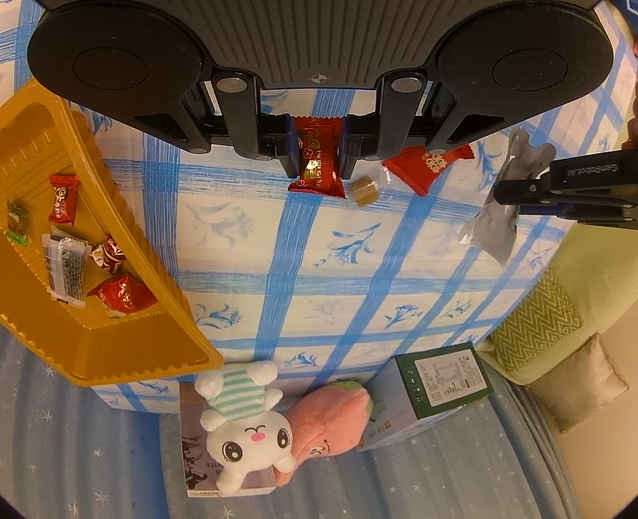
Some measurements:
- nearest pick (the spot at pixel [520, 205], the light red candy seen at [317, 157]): light red candy seen at [317, 157]
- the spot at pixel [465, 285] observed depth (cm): 39.1
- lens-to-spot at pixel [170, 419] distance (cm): 50.5
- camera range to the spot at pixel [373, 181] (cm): 23.9
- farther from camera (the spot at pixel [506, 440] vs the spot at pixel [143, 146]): spot at pixel [506, 440]
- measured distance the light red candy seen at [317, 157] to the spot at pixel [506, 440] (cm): 142.0
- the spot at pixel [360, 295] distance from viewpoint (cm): 34.4
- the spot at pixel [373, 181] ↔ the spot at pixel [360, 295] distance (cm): 15.3
